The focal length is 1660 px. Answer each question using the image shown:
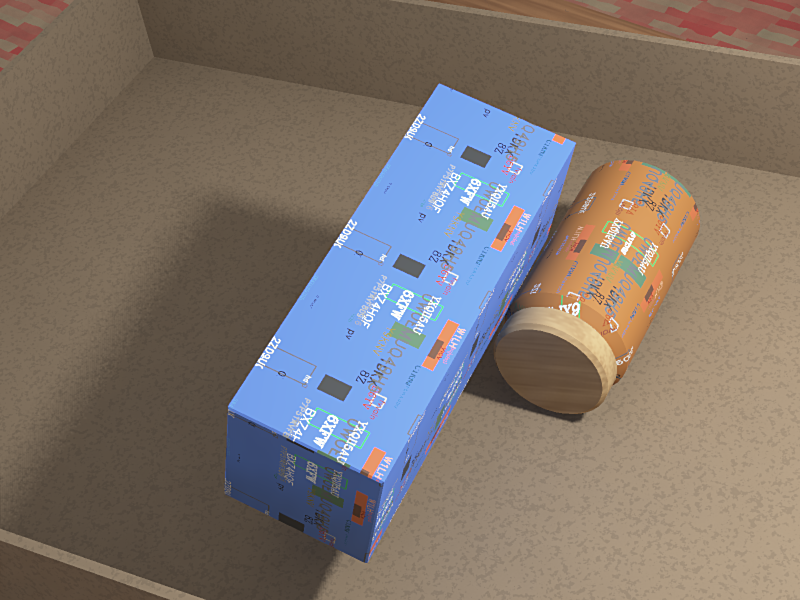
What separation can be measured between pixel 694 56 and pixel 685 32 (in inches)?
53.11

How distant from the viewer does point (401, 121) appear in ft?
3.142

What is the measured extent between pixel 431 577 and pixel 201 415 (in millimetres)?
157

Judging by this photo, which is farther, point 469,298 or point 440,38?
point 440,38

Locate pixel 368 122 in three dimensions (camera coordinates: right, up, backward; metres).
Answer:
(-0.018, 0.103, -0.961)

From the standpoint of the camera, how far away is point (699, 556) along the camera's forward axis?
2.311 feet

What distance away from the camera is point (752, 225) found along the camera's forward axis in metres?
0.851

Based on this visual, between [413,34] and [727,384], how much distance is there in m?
0.285

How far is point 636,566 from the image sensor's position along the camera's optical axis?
0.705 metres

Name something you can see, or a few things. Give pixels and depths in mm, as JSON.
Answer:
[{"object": "jar", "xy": [596, 287], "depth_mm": 748}]

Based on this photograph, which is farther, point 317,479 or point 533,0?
point 533,0

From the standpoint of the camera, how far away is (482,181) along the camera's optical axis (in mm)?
718

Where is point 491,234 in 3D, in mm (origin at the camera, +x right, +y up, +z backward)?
(39, 28, -702)

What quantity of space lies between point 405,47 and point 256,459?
0.352m

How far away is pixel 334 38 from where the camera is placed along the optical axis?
3.149 ft

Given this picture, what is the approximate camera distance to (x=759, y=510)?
0.718m

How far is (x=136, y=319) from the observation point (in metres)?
0.865

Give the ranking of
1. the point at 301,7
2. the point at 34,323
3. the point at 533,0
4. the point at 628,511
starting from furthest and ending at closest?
the point at 533,0, the point at 301,7, the point at 34,323, the point at 628,511
